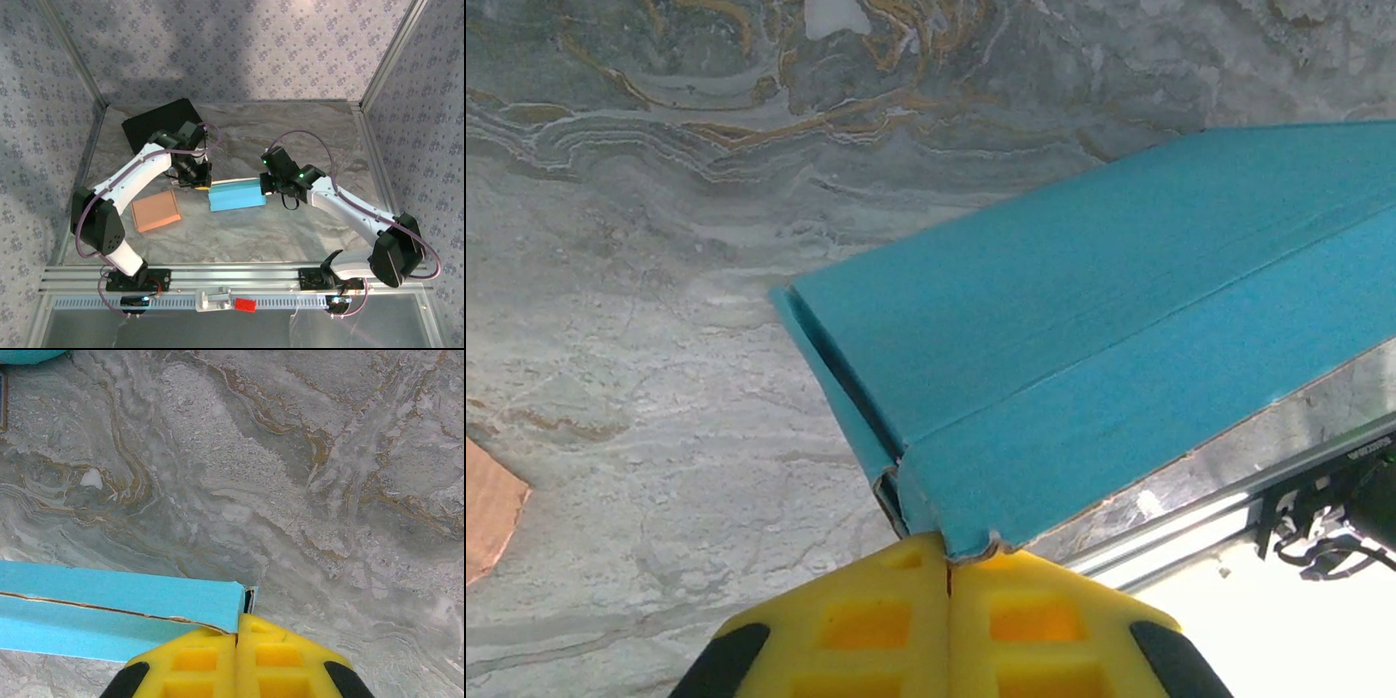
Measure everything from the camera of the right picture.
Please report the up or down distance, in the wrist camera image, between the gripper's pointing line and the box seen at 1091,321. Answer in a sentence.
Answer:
In the end effector frame, the vertical misalignment between the approach axis and the box seen at 1091,321 is 0.025 m up.
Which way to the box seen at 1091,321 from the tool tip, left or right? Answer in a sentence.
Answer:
The box seen at 1091,321 lies to the gripper's right.
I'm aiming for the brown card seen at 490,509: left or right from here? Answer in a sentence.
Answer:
In the photo, the brown card seen at 490,509 is found to the left of the gripper.
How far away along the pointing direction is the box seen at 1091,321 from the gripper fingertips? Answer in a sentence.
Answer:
Counting only the direction the gripper points, the box seen at 1091,321 is ahead of the jaw tips by 0.042 m.
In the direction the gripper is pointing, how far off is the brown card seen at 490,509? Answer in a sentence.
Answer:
The axial distance from the jaws to the brown card seen at 490,509 is 0.066 m.
